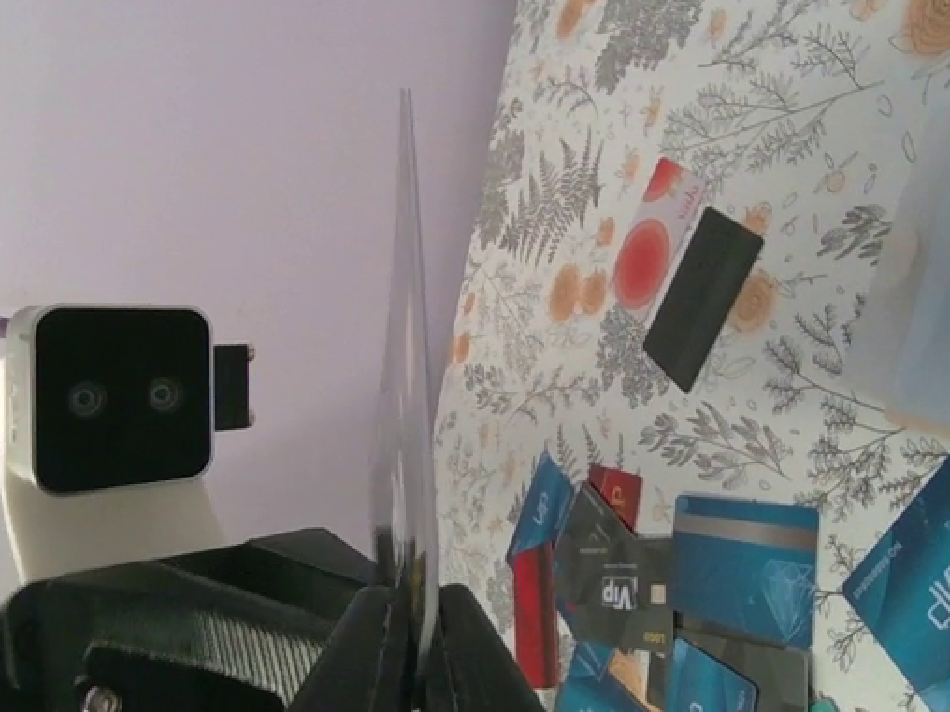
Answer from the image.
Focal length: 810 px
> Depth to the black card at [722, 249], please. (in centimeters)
40.0 centimeters
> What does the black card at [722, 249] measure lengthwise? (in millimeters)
83 millimeters
